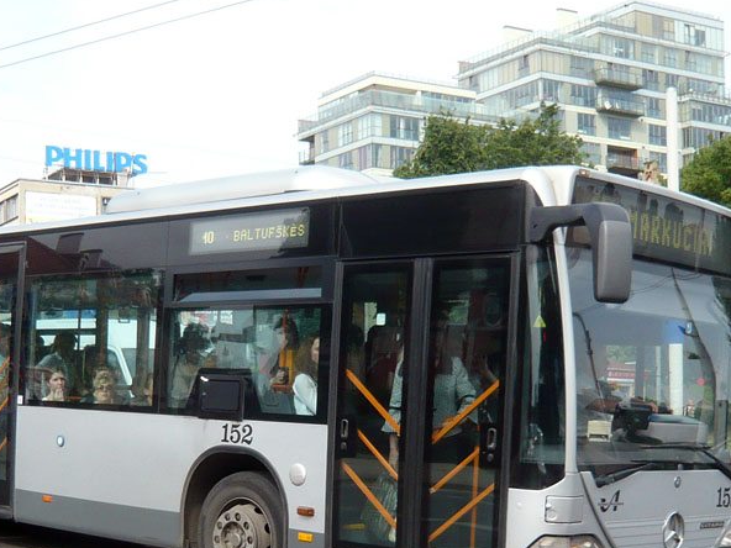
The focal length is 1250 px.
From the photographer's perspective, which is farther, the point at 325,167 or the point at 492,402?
the point at 325,167

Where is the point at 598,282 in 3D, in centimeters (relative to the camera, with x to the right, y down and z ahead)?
(132, 5, 723)

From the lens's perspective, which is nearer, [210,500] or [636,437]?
[636,437]

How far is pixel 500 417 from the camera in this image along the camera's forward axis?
7.71 meters

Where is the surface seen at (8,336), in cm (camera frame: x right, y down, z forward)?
(-340, 59, 1173)

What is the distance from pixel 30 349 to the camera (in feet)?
37.5

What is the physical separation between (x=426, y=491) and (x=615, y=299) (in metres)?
1.80

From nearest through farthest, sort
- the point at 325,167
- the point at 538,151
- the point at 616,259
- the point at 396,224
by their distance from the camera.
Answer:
the point at 616,259, the point at 396,224, the point at 325,167, the point at 538,151

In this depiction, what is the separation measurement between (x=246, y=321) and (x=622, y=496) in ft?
10.2

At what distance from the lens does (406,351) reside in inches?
327

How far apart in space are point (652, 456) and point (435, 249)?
1914 millimetres

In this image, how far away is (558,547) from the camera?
24.5 feet

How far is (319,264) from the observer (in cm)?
902

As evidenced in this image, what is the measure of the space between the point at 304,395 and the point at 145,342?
1.93m

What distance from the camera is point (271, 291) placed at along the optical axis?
9285mm

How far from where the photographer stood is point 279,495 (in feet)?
29.5

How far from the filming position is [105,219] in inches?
430

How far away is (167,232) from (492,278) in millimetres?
3371

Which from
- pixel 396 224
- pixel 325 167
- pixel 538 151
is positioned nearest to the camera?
pixel 396 224

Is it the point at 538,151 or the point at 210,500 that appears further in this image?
the point at 538,151

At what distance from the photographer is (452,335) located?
26.6 feet

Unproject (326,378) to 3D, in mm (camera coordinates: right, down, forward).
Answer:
(-273, 732, 8776)

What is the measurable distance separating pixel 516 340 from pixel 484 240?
0.72 m
